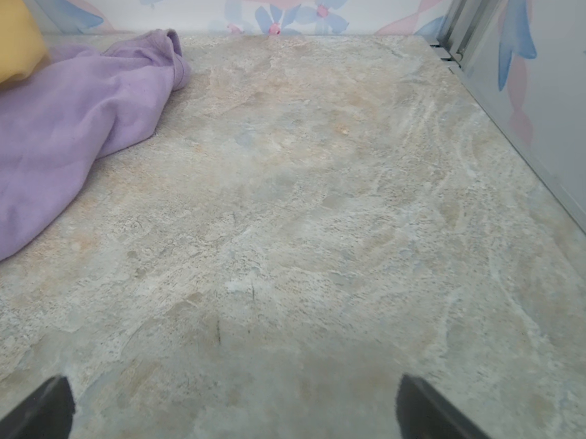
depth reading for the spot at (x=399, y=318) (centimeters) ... 19.9
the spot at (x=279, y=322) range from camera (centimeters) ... 18.5
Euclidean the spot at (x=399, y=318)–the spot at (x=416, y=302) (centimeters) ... 1.5
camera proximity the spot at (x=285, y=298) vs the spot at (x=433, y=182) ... spot at (x=285, y=298)
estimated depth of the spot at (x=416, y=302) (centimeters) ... 20.6
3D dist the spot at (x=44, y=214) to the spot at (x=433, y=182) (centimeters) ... 25.8
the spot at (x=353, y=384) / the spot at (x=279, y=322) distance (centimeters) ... 4.3
